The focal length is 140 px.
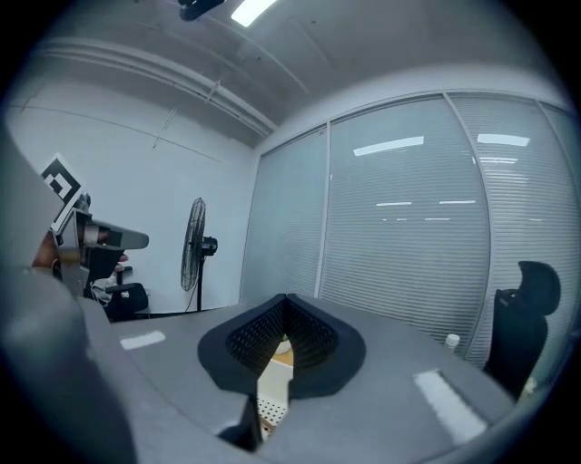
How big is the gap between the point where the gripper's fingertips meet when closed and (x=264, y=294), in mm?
1348

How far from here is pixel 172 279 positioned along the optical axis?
1165 mm

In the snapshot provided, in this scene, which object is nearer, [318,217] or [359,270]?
[359,270]

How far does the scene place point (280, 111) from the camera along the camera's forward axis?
1613 millimetres

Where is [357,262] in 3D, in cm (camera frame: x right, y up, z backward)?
(42.1, -20.3, -79.3)

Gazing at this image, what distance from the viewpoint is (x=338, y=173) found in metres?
0.962

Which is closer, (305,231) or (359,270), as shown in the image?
(359,270)

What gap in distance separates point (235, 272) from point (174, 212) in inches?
39.10

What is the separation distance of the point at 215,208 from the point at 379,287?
69.07 inches

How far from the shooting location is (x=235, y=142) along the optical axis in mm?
1722

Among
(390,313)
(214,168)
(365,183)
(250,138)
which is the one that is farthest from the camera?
(250,138)

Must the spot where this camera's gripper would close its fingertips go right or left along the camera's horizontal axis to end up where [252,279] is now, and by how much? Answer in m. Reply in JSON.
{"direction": "left", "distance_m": 0.405}

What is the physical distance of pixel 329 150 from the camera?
1.030 m

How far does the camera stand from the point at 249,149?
1.869 metres

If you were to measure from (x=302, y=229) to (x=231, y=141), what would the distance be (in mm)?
1676

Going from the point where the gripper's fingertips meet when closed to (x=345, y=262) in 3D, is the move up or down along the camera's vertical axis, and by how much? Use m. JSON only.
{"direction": "down", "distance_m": 0.159}

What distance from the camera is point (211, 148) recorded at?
1495mm

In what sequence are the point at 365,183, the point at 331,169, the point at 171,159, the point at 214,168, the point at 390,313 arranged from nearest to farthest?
the point at 390,313 → the point at 365,183 → the point at 331,169 → the point at 171,159 → the point at 214,168

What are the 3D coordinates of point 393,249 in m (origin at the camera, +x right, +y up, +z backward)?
(0.587, -0.112, -0.664)

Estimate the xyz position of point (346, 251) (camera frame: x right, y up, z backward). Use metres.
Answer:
(0.369, -0.141, -0.852)

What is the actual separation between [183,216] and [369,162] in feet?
5.907

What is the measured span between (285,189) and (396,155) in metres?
0.965

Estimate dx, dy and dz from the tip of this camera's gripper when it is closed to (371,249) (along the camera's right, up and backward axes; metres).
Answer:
(0.499, -0.066, -0.641)

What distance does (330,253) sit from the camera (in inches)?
36.24

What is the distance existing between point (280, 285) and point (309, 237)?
1.665ft

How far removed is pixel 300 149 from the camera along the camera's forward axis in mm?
1270

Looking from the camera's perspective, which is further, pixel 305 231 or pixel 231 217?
pixel 231 217
